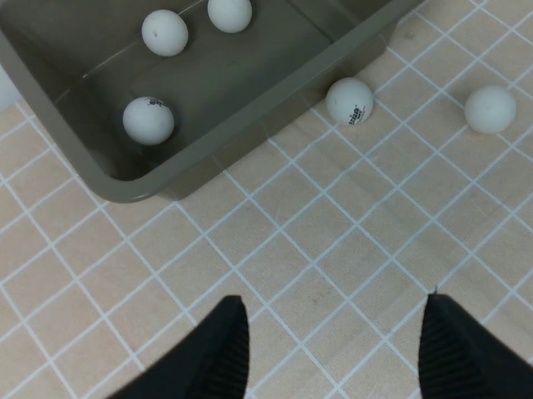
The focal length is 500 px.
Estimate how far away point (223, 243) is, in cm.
40.3
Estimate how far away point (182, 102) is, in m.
0.452
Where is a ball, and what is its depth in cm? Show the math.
Position in the image: (489, 110)
Edge pixels: (490, 85), (490, 133)
Apparent size = 133 − 85 = 48 px
Real size ≈ 3.9 cm
Depth = focal length × real size / apparent size = 500 × 3.9 / 48 = 40.6 cm
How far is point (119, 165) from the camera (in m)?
0.378
